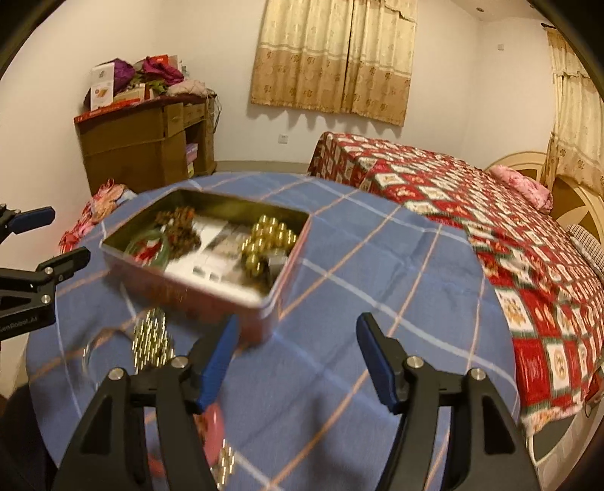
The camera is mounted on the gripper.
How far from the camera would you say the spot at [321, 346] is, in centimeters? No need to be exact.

18 centimeters.

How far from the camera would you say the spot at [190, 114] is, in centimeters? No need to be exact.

120 centimeters.

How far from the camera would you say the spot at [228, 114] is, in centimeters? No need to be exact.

181 centimeters.

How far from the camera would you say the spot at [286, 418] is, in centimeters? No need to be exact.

13 centimeters.

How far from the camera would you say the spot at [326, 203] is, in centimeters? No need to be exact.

38 centimeters.

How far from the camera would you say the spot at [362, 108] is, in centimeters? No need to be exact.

179 centimeters.

